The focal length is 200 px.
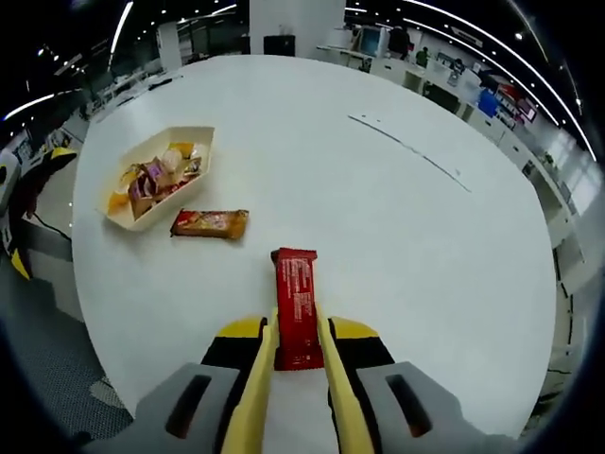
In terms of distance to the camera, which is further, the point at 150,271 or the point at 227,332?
the point at 150,271

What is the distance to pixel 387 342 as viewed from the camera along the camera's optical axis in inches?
5.75

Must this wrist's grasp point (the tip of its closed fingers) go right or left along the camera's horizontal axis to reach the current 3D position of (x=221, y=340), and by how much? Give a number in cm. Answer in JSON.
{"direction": "left", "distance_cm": 4.5}

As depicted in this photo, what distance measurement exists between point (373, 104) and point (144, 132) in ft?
1.95

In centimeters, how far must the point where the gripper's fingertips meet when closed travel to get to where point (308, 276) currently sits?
2.8

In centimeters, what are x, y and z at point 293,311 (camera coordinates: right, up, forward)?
(-0.4, -5.4, 12.7)

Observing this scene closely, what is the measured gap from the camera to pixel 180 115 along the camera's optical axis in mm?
367

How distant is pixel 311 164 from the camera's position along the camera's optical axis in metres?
0.26

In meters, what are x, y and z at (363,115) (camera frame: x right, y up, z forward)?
(0.142, 0.253, 0.372)

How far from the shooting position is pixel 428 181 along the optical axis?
26.6cm

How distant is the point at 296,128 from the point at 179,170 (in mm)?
208

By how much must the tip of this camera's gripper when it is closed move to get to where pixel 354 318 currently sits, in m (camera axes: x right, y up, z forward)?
(0.037, -0.021, 0.031)

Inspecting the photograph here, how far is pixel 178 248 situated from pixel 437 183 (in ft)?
1.24

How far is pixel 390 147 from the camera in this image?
309 millimetres

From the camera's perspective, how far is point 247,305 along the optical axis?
16.2cm

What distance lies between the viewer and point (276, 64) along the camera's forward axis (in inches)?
26.93

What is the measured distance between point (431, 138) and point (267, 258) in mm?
452

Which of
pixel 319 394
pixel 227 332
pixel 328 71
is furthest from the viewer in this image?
pixel 328 71

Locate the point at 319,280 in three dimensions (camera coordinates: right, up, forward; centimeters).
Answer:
(1.8, -4.5, 17.8)

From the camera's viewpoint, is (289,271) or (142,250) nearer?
(289,271)

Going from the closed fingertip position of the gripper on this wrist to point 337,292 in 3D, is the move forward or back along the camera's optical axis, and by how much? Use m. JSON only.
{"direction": "forward", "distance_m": 0.044}

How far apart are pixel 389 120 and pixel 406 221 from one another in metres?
0.30

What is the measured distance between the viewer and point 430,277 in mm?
180

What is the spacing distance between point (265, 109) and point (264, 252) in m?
0.33

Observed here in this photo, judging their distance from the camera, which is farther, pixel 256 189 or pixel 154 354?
pixel 256 189

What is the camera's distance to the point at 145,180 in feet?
0.68

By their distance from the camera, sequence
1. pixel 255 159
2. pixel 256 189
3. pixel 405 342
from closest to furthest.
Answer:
pixel 405 342 → pixel 256 189 → pixel 255 159
